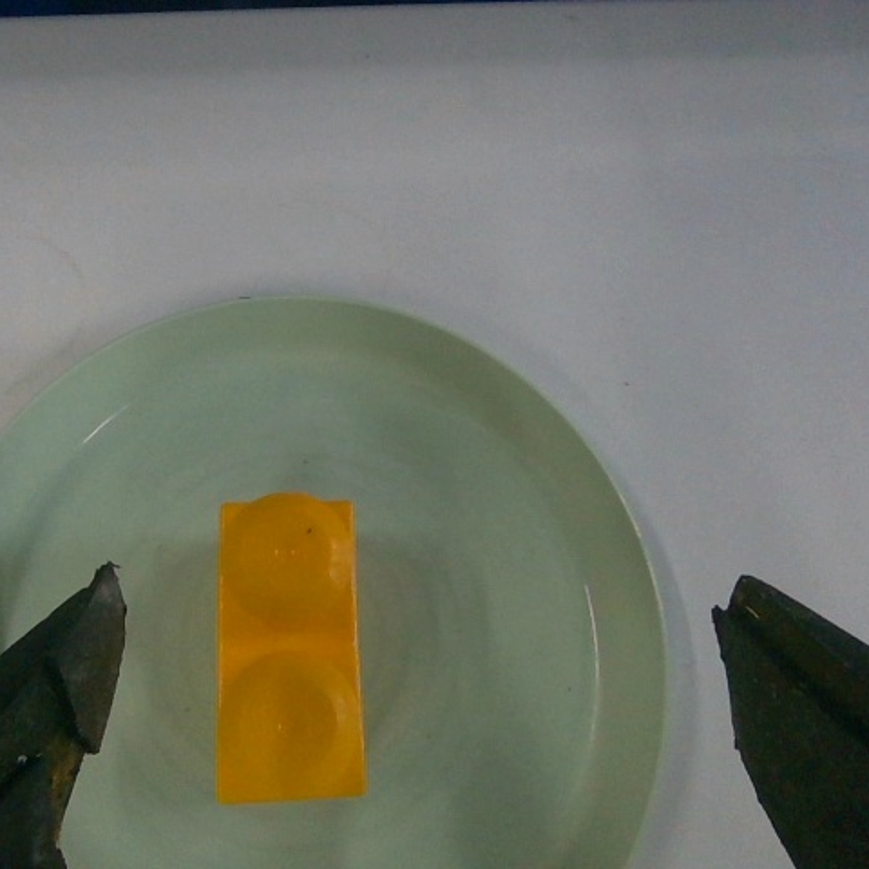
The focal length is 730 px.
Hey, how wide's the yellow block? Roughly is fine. 3 cm
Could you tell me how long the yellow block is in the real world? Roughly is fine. 6 cm end to end.
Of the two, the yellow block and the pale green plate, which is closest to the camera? The yellow block, by the look of it.
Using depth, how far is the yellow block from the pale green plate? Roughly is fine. Best guess: 9 cm.
